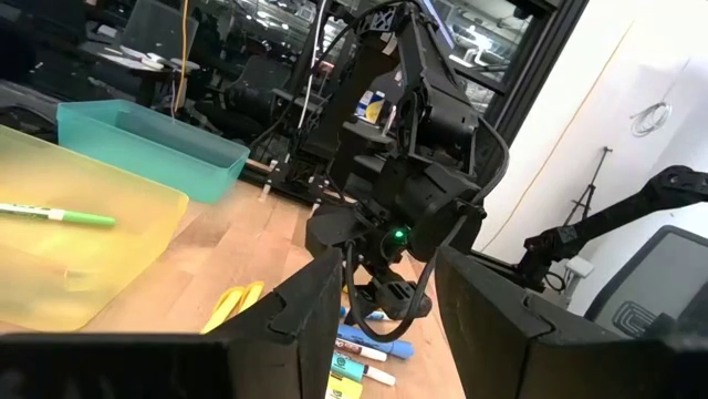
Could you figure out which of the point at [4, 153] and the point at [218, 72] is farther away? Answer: The point at [218, 72].
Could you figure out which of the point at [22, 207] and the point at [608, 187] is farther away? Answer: The point at [608, 187].
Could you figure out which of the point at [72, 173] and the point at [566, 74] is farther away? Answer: The point at [566, 74].
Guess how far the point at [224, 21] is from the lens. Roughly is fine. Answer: 2.7 m.
